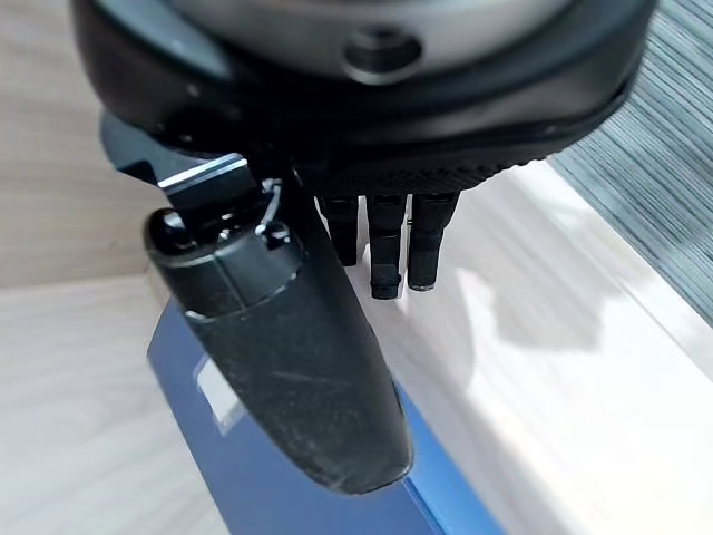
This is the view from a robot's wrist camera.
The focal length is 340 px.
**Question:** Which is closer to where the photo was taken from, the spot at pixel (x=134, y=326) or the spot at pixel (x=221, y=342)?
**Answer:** the spot at pixel (x=221, y=342)

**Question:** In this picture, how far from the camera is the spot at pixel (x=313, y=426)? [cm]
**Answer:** 7.8 cm

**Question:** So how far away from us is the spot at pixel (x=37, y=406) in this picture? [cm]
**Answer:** 26.5 cm

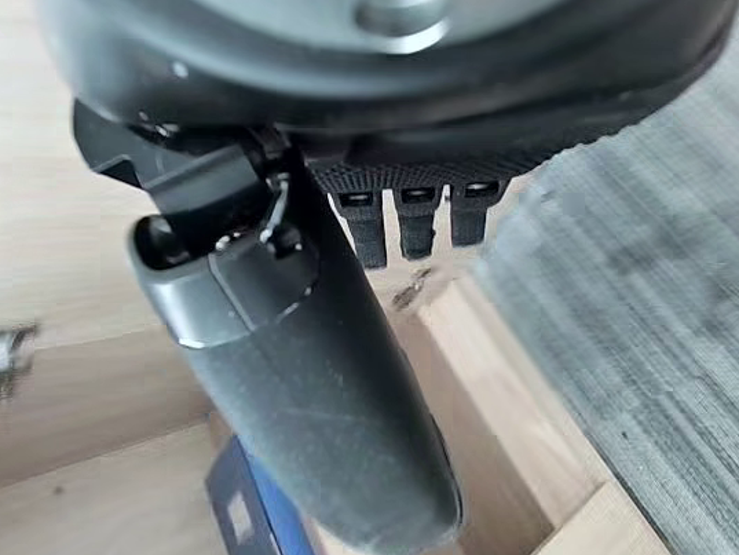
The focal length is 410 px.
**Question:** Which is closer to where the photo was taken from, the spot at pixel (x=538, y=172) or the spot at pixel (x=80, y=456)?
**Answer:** the spot at pixel (x=80, y=456)

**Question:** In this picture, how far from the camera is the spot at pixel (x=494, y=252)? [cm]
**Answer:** 77.9 cm

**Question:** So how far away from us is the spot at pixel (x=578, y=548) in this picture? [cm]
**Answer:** 51.6 cm

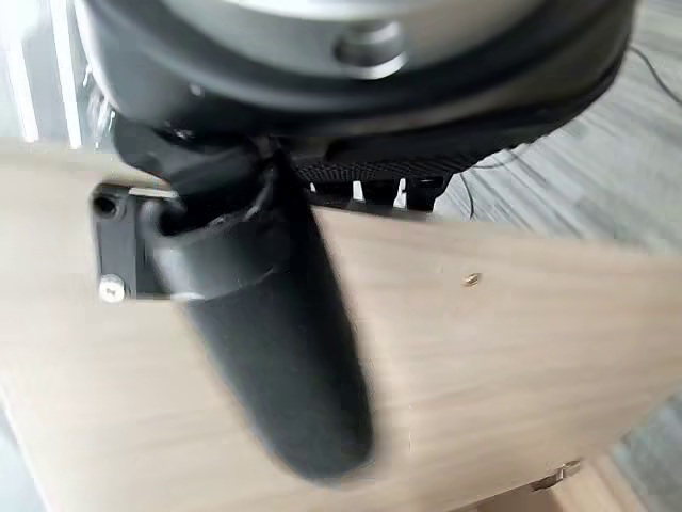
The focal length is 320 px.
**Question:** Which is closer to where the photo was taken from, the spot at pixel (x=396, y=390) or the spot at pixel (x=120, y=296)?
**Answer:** the spot at pixel (x=120, y=296)

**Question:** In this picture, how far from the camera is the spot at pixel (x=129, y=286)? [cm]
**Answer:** 8.3 cm

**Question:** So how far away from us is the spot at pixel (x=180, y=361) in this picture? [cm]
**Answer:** 12.1 cm

